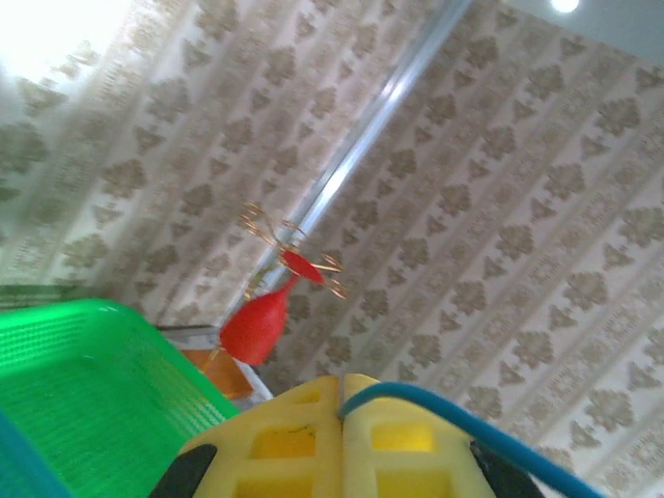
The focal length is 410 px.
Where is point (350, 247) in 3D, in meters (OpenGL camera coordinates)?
(0.032, 0.005, -0.904)

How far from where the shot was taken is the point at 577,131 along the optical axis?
716 mm

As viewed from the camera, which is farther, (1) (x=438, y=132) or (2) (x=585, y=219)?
(1) (x=438, y=132)

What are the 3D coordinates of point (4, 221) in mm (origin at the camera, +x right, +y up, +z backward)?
(-425, 36, -514)

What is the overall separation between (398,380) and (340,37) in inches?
25.95

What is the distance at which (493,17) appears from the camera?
802 mm

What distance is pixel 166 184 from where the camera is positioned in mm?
651

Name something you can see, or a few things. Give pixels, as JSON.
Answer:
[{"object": "blue cable", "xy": [469, 417]}]

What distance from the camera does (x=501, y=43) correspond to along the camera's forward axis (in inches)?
31.16

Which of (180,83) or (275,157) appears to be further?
(275,157)

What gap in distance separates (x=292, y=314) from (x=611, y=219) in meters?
0.67

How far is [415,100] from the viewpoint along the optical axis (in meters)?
0.86

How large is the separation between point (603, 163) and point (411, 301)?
16.62 inches

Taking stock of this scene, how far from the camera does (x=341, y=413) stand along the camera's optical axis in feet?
0.24

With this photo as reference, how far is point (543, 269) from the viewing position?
28.36 inches

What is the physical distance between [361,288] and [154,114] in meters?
0.52

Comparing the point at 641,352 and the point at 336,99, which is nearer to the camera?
the point at 641,352

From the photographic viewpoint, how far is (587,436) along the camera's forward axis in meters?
0.66
